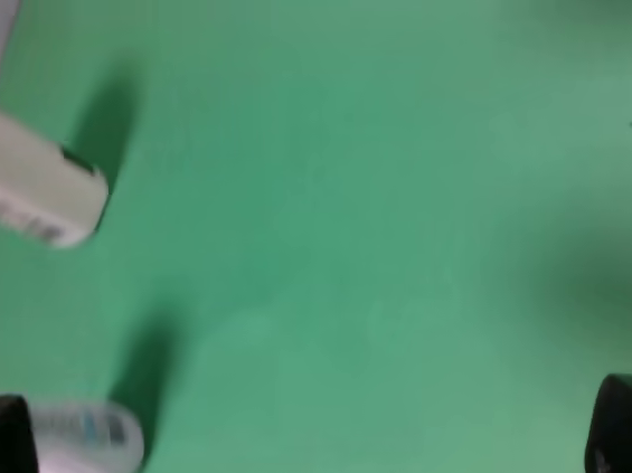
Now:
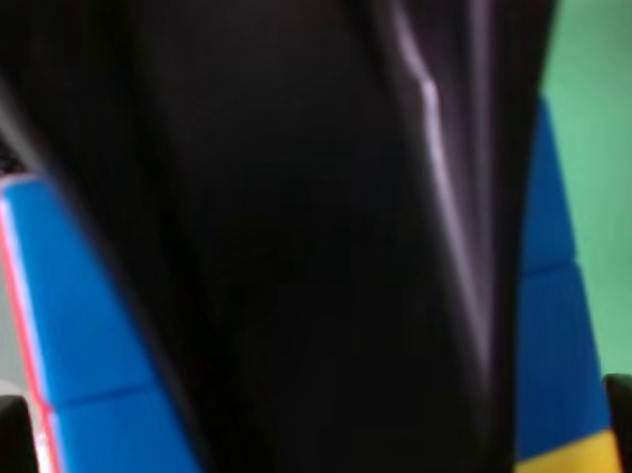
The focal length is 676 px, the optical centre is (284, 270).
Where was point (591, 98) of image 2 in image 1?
out of view
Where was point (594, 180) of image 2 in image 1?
out of view
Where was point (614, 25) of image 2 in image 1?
out of view
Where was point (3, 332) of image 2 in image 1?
out of view
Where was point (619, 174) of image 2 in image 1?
out of view
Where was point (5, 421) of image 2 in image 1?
on the gripper
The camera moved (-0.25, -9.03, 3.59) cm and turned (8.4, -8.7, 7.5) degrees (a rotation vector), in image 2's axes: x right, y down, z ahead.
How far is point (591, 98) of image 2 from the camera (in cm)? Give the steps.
Match in image 1: out of view, so can't triangulate
Depth by eye ≈ 33.6 cm
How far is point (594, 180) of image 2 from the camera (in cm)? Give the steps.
Match in image 1: out of view, so can't triangulate
Depth by eye ≈ 32.2 cm
